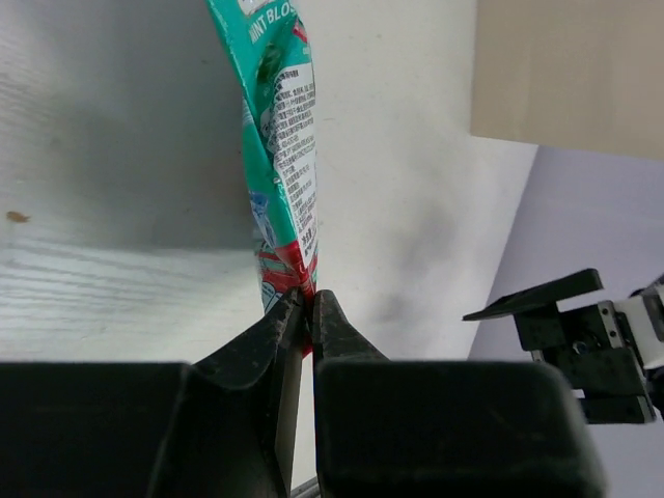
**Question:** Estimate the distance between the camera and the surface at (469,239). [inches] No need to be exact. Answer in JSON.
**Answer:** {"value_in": 24}

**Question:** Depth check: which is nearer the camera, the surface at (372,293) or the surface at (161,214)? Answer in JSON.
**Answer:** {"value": "surface at (161,214)"}

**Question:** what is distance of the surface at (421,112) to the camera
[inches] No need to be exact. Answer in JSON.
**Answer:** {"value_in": 15}

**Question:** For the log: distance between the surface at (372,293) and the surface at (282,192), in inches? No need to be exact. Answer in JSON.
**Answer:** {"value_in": 12}

